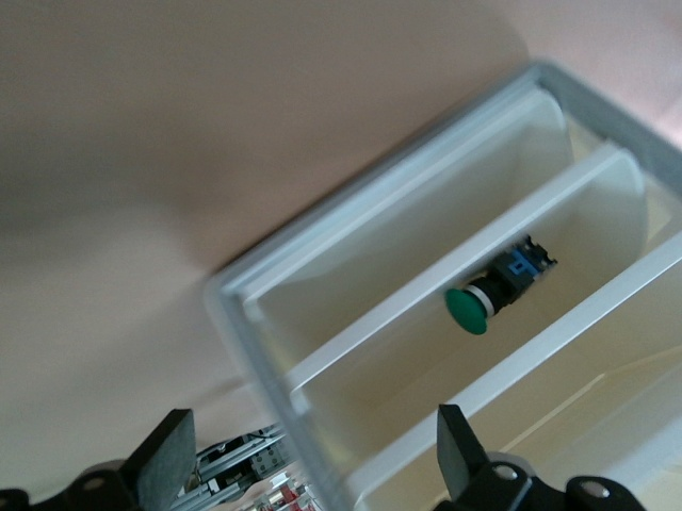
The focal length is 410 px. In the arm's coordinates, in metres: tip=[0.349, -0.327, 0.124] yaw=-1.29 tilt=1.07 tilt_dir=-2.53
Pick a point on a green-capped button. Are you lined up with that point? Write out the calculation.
Green-capped button: at (485, 301)
Spot straight below the gripper: (192, 182)
Offset right in the image: about 0.140 m
Offset up in the image: about -0.096 m
Image right, in the arm's axes = (cos(yaw), sin(yaw)) = (cos(-1.29), sin(-1.29)) = (0.277, -0.961)
Image up, in the arm's axes = (-sin(yaw), cos(yaw)) = (0.961, 0.277)
Move = offset right * image right + offset up * image up = 0.140 * (0.277, -0.961) + (-0.096) * (0.961, 0.277) = (-0.053, -0.161) m
Target = tip + move = (0.349, -0.327) + (-0.053, -0.161) = (0.296, -0.488) m
Length of the move = sqrt((-0.053)^2 + (-0.161)^2) = 0.169 m
Lined up (within 0.02 m)? 0.169 >= 0.02, so no
